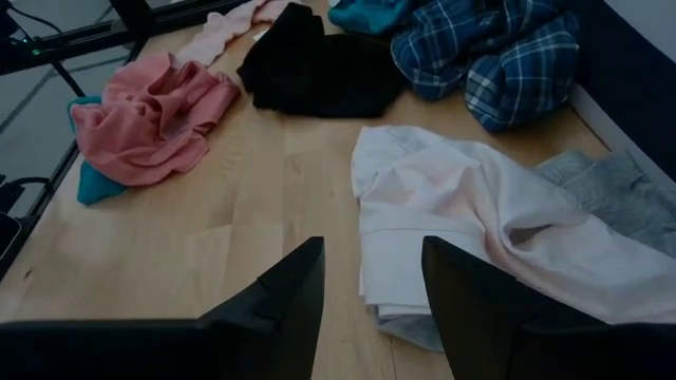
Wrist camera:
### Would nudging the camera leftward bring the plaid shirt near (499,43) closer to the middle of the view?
no

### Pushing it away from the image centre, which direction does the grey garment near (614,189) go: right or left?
right

